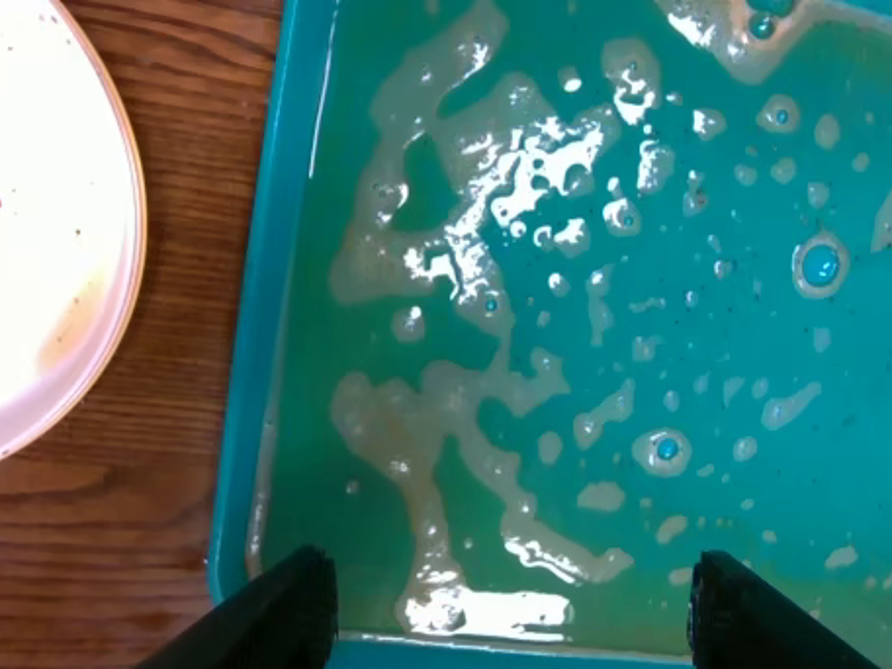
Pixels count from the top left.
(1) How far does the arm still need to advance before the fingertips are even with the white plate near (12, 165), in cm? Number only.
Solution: 13.2
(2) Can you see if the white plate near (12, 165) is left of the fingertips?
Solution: yes
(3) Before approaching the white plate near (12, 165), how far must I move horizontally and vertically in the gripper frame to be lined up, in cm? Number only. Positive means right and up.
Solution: -15.7, 3.8
